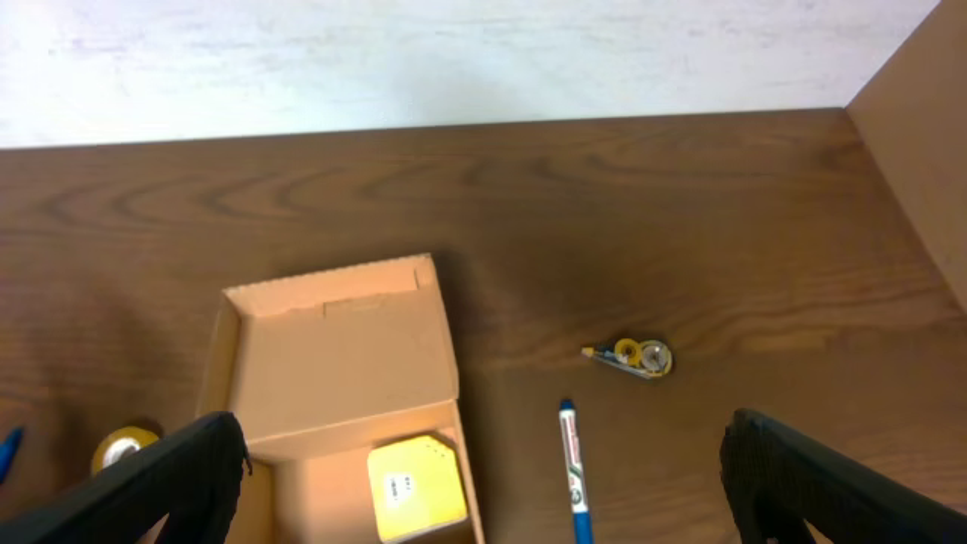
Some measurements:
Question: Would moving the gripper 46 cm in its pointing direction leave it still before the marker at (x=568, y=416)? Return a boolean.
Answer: False

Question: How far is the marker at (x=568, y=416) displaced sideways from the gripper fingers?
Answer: Right 8.7 cm.

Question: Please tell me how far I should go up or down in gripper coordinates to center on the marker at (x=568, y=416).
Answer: Down 26.3 cm.

